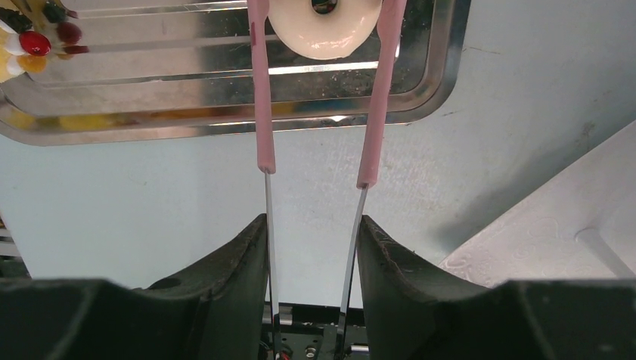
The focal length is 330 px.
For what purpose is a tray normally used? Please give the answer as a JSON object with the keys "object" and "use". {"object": "tray", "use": "holding, carrying or serving items"}
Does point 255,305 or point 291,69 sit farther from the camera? point 291,69
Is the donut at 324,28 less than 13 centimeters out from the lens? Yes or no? no
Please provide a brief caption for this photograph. Gripper reaching over a metal tray
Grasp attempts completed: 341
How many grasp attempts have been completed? A total of 341 grasp attempts have been completed.
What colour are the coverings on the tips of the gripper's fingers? The coverings on the gripper's fingertips are pink.
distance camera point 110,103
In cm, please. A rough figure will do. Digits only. 25
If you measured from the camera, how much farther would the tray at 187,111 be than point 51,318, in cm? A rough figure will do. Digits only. 22
